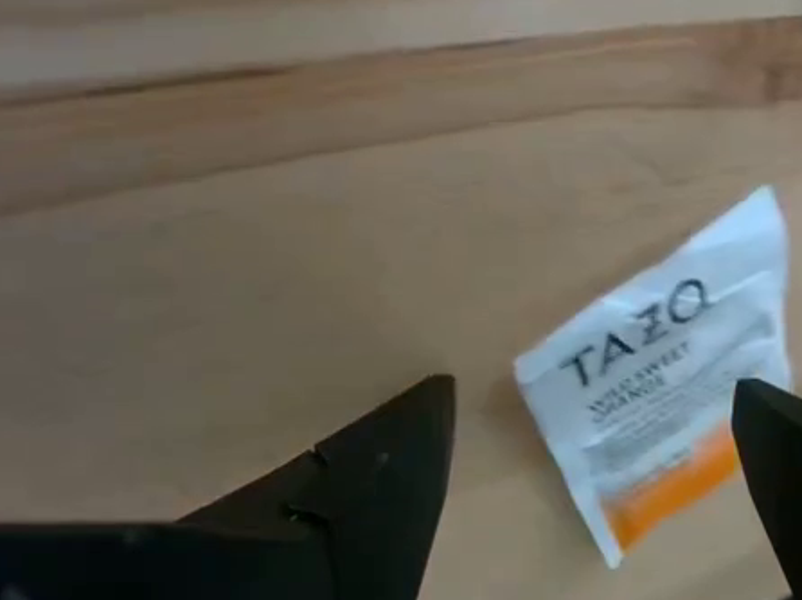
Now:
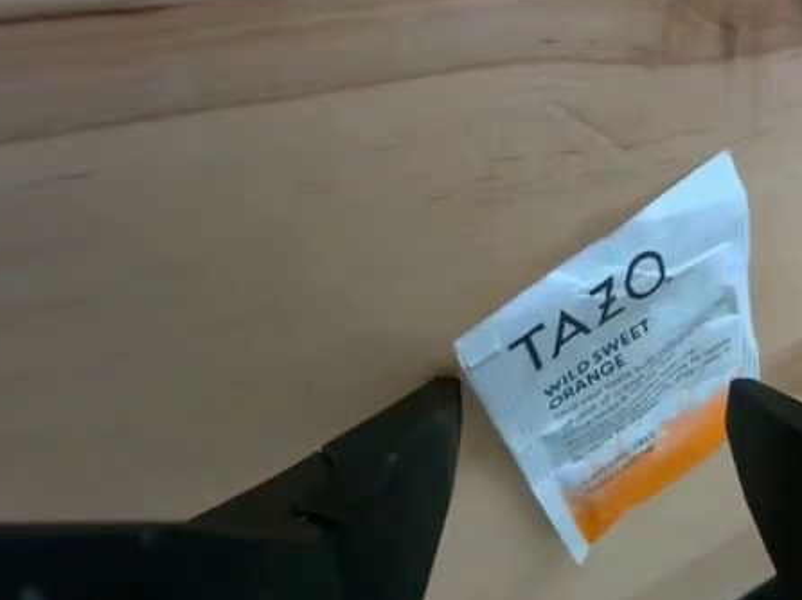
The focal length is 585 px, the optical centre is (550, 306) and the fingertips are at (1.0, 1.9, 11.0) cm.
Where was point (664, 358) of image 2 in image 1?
[701, 378]
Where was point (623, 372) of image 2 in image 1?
[662, 391]
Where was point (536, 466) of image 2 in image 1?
[577, 476]
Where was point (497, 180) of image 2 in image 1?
[558, 214]
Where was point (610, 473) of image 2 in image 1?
[645, 485]
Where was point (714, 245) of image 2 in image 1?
[753, 273]
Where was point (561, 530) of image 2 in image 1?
[597, 537]
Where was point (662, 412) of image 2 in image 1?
[697, 428]
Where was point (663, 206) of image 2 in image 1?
[707, 237]
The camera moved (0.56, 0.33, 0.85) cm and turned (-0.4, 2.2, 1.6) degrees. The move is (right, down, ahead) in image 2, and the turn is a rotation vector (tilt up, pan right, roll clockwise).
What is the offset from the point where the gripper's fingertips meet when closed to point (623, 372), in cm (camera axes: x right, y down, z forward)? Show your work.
Same point in image 1: (662, 391)
Lens distortion: small, but the point shifts too little to triangulate reliably
Depth: about 12.7 cm
Right of the camera = (x - centre x) * depth / focal length = (623 - 550) * 12.7 / 585 = 1.6 cm
Down from the camera = (y - centre y) * depth / focal length = (372 - 306) * 12.7 / 585 = 1.4 cm
Offset = (right, down, depth) - fingertips = (1.6, 1.4, 12.7) - (1.0, 1.9, 11.0) = (0.6, -0.5, 1.7) cm
Between the fingers? no
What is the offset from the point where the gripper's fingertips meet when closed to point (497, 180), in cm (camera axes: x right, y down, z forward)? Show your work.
Same point in image 1: (558, 214)
Lens distortion: small
With the camera's turn undone = (558, 214) rotated by (0.4, -2.2, -1.6) degrees = (533, 210)
Disparity in x = 533 - 497 = 36 px
Pixels from centre = 533 - 550 = -17 px
Depth = (focal length * move right - pixels from centre * move ahead) / disparity = (585 * 0.56 - (-17) * 0.85) / 36 = (327.6 - (-14.45)) / 36 = 342.05 / 36 = 9.5 cm
Right of the camera = (x - centre x) * depth / focal length = (497 - 550) * 9.5 / 585 = -0.9 cm
Down from the camera = (y - centre y) * depth / focal length = (180 - 306) * 9.5 / 585 = -2.0 cm
Offset = (right, down, depth) - fingertips = (-0.9, -2.0, 9.5) - (1.0, 1.9, 11.0) = (-1.9, -3.9, -1.5) cm
Between the fingers? no
